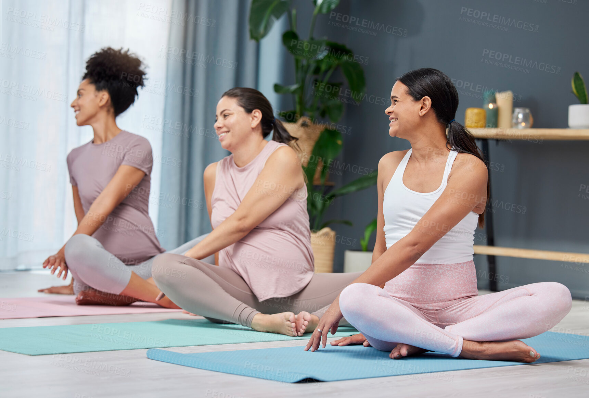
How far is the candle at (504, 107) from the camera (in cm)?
649.6
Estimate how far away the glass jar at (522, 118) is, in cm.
639.1
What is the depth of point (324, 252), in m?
7.168
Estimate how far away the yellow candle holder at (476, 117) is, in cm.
657.0
